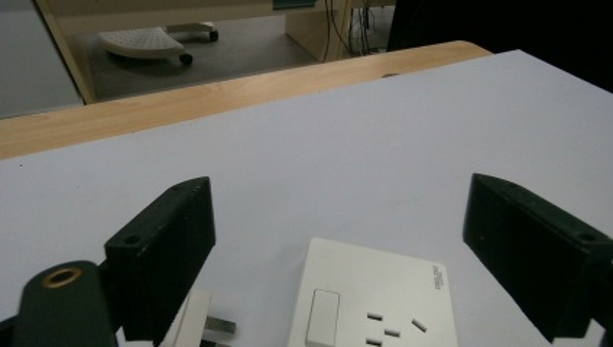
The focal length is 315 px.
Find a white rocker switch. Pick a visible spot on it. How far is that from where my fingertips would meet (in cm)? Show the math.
Where the fingertips would meet: pixel (333, 194), depth ≈ 11.4 cm
White rocker switch: pixel (323, 320), depth ≈ 16.0 cm
Ahead = object depth - fingertip depth = 16.0 - 11.4 = 4.6 cm
Right of the fingertips ≈ -0.1 cm
Down from the fingertips ≈ 6.7 cm
Total distance = √(ahead² + right² + down²) = √(4.6² + (-0.1)² + 6.7²) = 8.1 cm
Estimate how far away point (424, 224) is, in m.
0.242
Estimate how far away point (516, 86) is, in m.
0.428
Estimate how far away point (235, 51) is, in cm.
183.7
